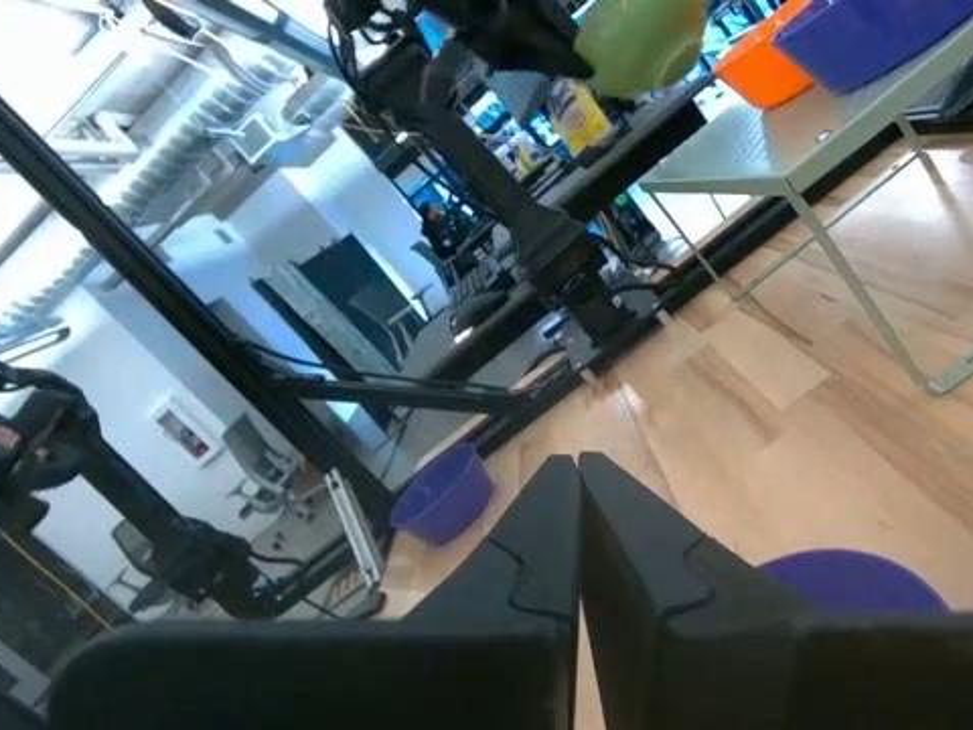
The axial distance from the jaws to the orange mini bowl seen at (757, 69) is 40.7 cm.
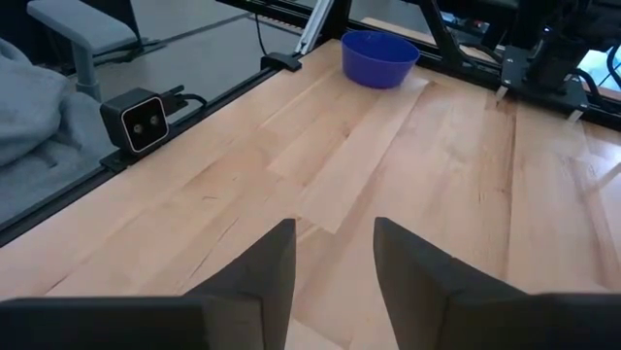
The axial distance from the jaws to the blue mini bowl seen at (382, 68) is 37.6 cm.
